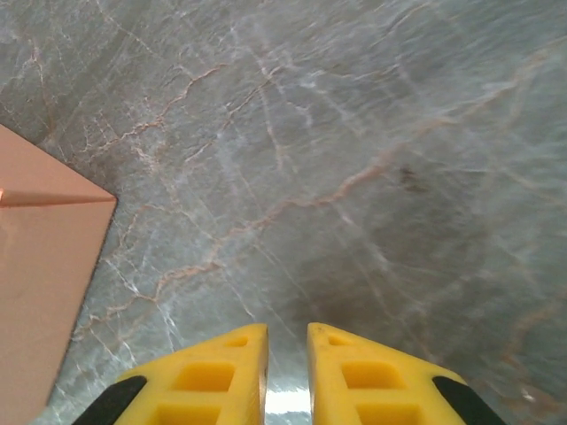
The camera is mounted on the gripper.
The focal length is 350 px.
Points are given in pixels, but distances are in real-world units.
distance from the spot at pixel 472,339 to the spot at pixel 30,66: 189 millimeters
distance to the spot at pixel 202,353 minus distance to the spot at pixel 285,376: -35 millimeters
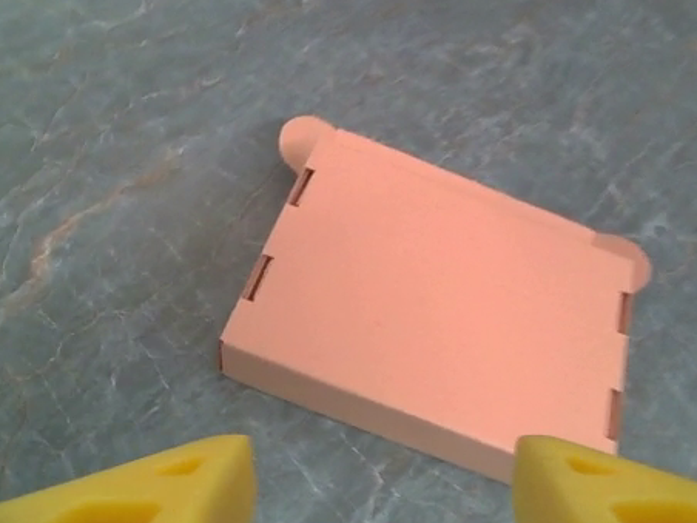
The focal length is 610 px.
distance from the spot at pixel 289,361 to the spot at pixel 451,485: 89 millimeters
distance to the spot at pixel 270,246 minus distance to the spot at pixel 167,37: -97 millimeters
